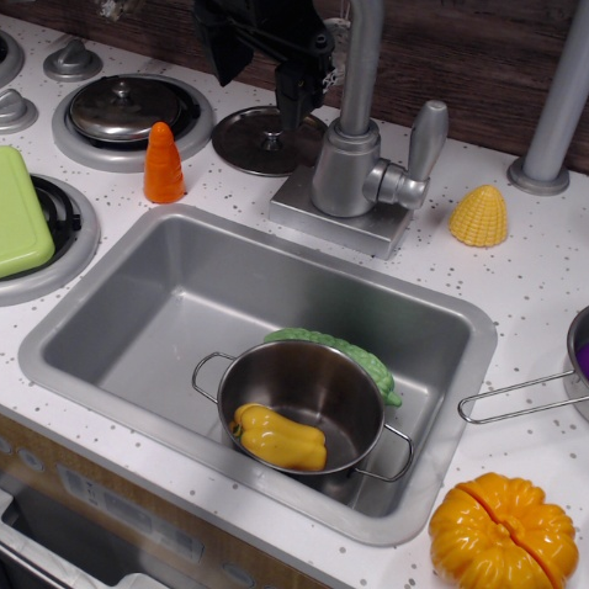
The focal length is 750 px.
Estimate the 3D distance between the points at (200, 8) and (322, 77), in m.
0.087
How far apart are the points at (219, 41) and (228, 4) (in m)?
0.041
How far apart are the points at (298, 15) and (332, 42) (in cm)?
2.7
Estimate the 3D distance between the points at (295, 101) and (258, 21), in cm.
4.6
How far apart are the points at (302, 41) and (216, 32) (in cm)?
6.8
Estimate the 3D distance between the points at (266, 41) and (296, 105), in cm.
3.7
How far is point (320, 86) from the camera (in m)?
0.389
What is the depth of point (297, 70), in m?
0.382
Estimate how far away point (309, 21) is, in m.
0.376
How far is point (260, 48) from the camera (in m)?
0.408
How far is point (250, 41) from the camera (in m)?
0.410
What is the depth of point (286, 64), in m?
0.385
